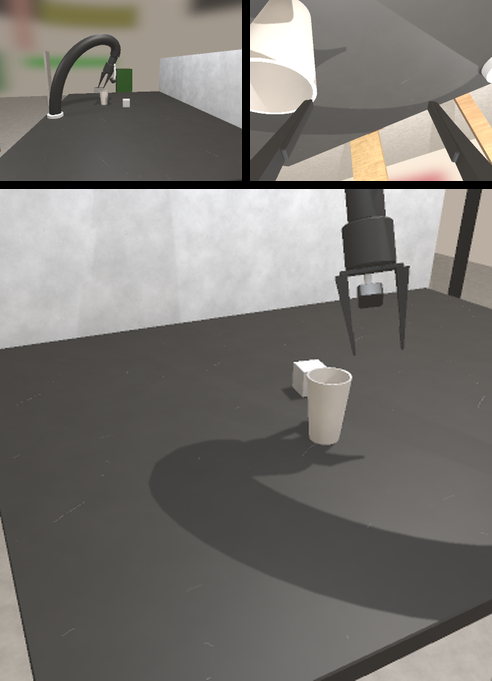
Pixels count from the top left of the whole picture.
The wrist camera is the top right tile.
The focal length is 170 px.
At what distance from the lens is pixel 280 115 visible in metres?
0.346

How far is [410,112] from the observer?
432 millimetres

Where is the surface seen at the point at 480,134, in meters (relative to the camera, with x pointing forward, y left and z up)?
(1.190, -0.756, -0.302)

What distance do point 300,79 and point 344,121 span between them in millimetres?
263

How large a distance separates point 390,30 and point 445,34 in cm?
8.5

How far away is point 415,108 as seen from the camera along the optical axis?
42.1cm

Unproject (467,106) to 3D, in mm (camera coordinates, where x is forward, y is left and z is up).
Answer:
(1309, -739, -118)

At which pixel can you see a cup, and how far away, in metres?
(275, 45), 0.111 metres

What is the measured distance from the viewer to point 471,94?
215.4 cm

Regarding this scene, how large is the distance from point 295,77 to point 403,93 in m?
0.238

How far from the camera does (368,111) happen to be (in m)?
0.392

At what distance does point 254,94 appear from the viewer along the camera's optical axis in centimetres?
14.4

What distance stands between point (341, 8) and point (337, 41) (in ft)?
0.154

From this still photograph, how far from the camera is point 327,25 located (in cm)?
20.2

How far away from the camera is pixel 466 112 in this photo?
1293mm
